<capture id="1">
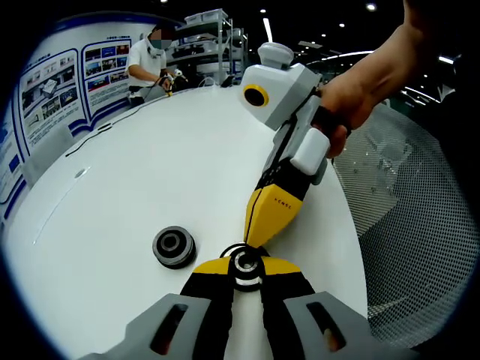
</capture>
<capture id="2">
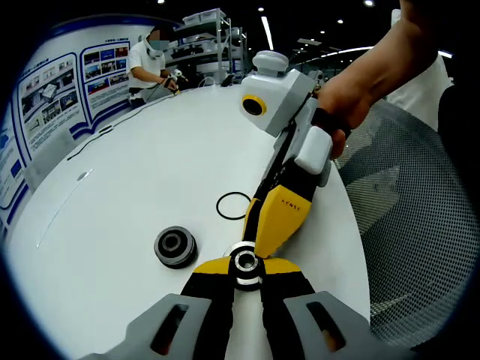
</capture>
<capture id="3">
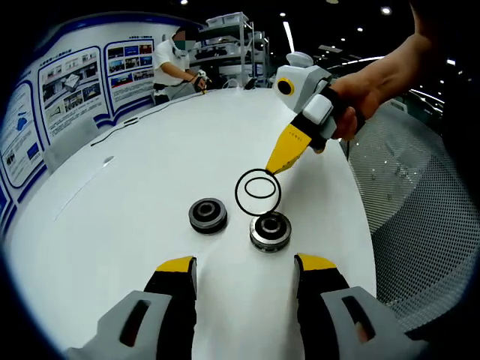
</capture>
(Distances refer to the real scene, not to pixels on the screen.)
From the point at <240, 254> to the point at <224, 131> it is 33.0 centimetres.
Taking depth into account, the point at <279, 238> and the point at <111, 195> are 29.1 centimetres apart.
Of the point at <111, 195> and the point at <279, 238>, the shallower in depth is the point at <279, 238>.
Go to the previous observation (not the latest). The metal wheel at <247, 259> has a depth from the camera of 12.9 centimetres.
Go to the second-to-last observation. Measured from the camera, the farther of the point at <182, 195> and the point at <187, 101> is the point at <187, 101>.
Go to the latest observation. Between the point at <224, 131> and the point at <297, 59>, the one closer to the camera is the point at <297, 59>.
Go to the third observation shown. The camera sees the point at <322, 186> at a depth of 22.0 centimetres.
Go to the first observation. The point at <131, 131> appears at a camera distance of 45.1 centimetres.
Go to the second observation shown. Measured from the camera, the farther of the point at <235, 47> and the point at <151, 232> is the point at <235, 47>.
